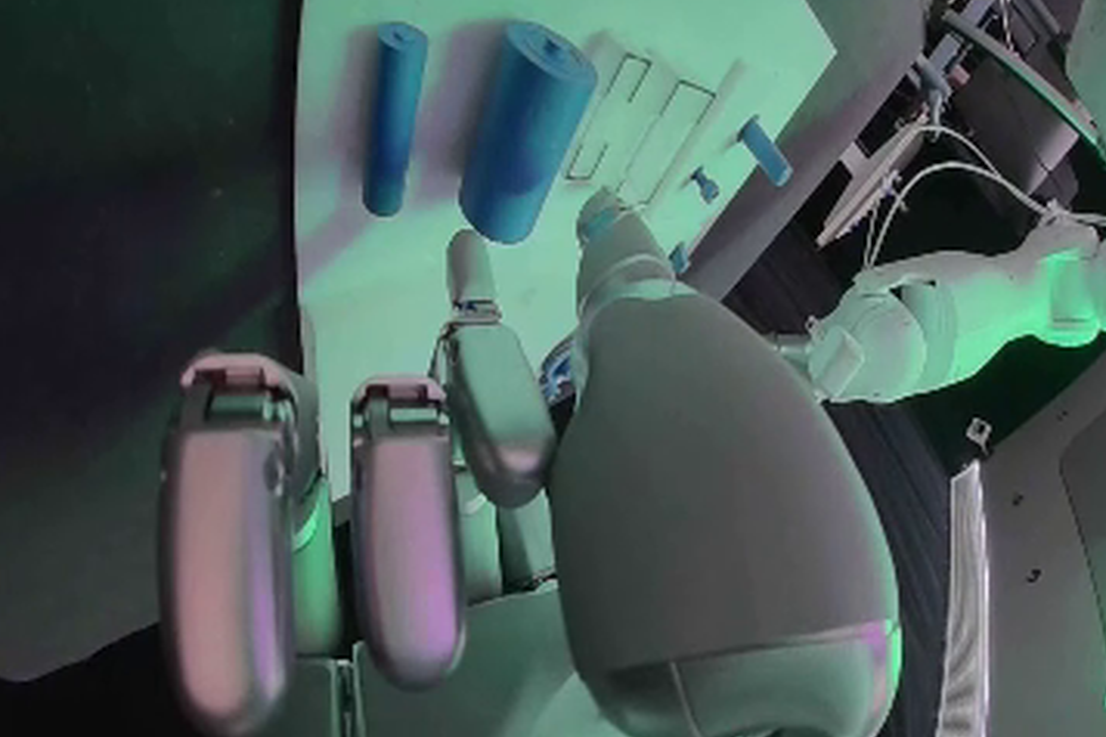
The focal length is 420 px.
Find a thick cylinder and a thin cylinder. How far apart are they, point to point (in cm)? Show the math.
Thick cylinder: pixel (528, 131), depth ≈ 12.3 cm
Thin cylinder: pixel (395, 113), depth ≈ 10.5 cm
Difference across the image ≈ 3.6 cm
Depth difference = 12.3 − 10.5 = 1.8 cm
Distance = √(difference across the image² + depth difference²) = √(3.6² + 1.8²) = 4.0 cm
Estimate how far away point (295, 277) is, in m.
0.142
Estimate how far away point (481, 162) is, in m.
0.136
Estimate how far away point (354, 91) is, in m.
0.107
